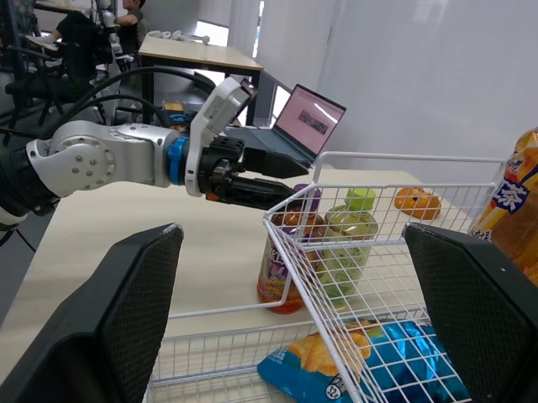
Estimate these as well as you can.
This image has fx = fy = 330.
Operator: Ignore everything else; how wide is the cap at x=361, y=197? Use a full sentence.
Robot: The physical width of the cap at x=361, y=197 comes out to 29 millimetres.
